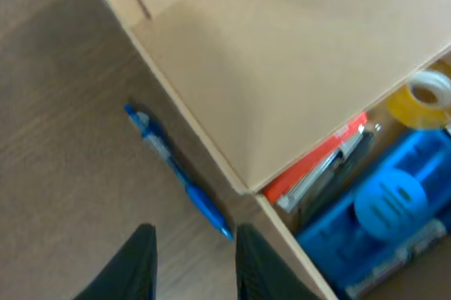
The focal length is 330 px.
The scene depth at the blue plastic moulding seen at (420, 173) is 25 cm.
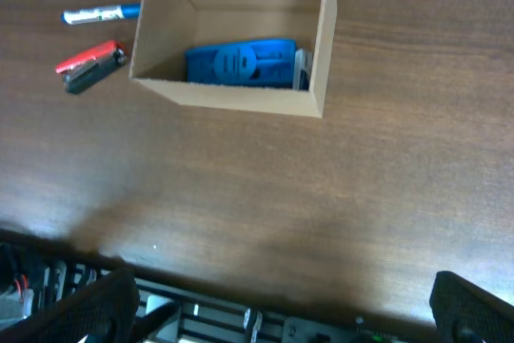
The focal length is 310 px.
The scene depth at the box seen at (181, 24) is 39 cm.
